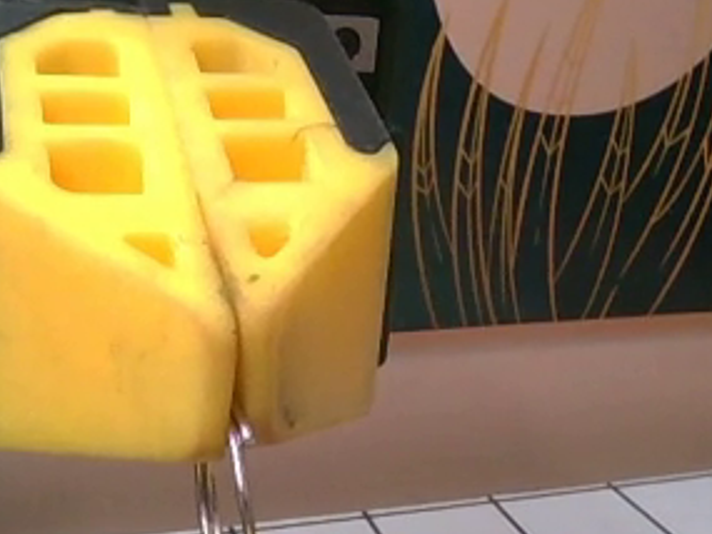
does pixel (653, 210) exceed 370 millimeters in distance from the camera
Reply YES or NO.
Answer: YES
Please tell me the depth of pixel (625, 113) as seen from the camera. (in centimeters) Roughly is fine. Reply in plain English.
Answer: Pixel (625, 113) is at a depth of 79 centimeters.
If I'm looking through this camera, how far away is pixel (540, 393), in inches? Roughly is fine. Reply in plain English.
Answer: Pixel (540, 393) sits 32 inches from the camera.
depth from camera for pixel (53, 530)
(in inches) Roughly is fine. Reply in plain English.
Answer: Pixel (53, 530) lies at roughly 28 inches from the camera.
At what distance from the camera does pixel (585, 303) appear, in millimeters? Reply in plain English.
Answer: The distance between the lens and pixel (585, 303) is 822 millimeters.
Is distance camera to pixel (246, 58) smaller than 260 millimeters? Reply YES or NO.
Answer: YES
